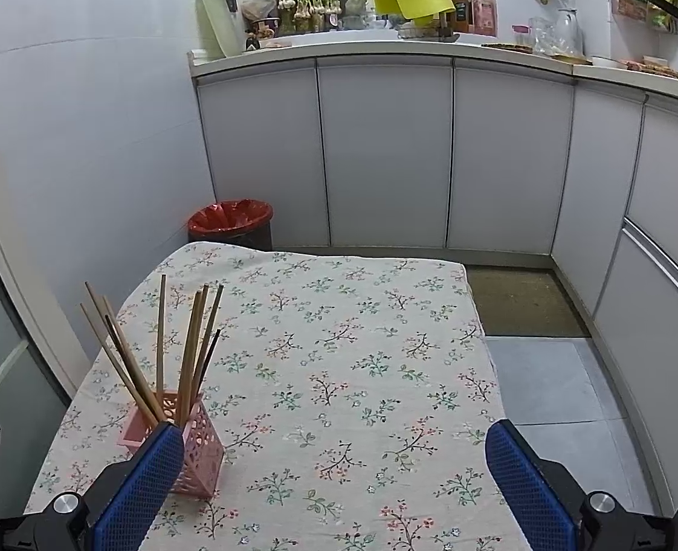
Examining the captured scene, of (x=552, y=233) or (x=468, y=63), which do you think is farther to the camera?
(x=552, y=233)

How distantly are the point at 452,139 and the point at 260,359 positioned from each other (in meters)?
0.904

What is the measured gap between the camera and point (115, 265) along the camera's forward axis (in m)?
0.767

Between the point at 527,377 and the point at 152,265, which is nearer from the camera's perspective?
the point at 527,377

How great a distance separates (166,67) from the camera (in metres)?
0.891

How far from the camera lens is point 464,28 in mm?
1315

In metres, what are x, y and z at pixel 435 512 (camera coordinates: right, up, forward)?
(0.100, -0.235, 0.311)

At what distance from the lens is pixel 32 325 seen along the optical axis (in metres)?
0.399

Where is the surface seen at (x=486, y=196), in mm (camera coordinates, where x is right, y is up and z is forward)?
(486, 271, 1154)

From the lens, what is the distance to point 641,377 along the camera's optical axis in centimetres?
62.2

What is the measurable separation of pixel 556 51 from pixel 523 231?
0.745 metres

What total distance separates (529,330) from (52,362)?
1.163m

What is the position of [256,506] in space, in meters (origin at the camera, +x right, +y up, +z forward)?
(-0.088, -0.240, 0.330)

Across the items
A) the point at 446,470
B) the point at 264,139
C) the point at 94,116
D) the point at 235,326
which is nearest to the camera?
the point at 446,470

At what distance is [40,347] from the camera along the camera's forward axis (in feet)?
1.344

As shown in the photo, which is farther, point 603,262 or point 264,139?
point 264,139

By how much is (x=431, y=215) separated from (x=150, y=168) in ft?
2.889

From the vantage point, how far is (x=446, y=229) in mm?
1237

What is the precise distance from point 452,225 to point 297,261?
68.5 cm

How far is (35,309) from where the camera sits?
40.7cm

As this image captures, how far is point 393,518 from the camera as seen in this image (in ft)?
1.021

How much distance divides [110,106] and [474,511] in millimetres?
1015

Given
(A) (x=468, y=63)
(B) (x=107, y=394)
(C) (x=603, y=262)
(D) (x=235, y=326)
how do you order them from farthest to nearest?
(A) (x=468, y=63) > (C) (x=603, y=262) > (D) (x=235, y=326) > (B) (x=107, y=394)
